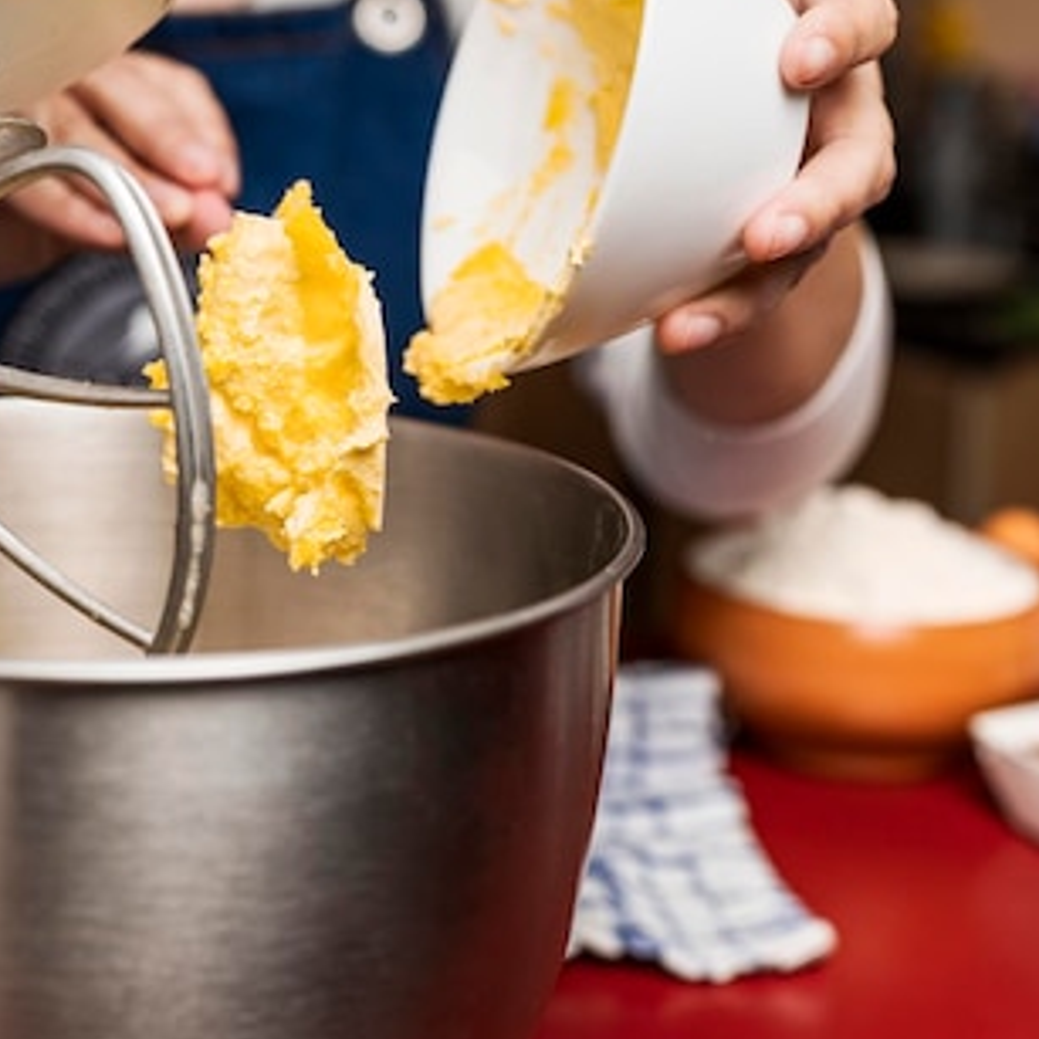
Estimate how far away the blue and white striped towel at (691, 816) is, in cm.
78.5
